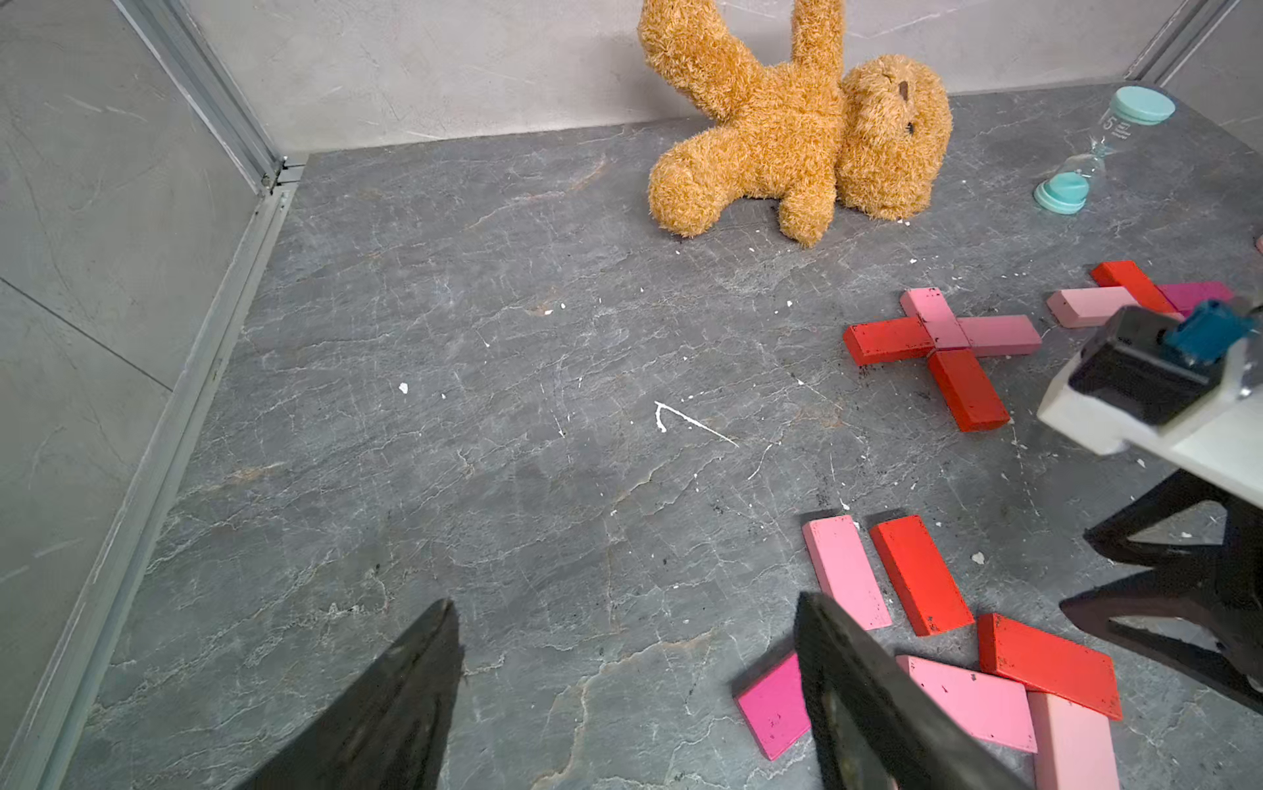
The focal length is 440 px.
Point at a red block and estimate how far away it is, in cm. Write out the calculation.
Location: (1059, 667)
Edges: (1042, 691), (1062, 638)
Size in pixels = √((1062 − 1042)² + (691 − 638)²) = 57 px
Actual size ≈ 3.1 cm
Depth = focal length × actual size / size in pixels = 440 × 3.1 / 57 = 23.9 cm
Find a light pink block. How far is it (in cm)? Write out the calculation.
Location: (1072, 731)
Edges: (1038, 744), (1110, 737)
Size in pixels = √((1110 − 1038)² + (744 − 737)²) = 72 px
Actual size ≈ 3.6 cm
Depth = focal length × actual size / size in pixels = 440 × 3.6 / 72 = 22.0 cm
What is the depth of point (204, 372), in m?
0.397
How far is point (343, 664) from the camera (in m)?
0.255
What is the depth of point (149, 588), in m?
0.276
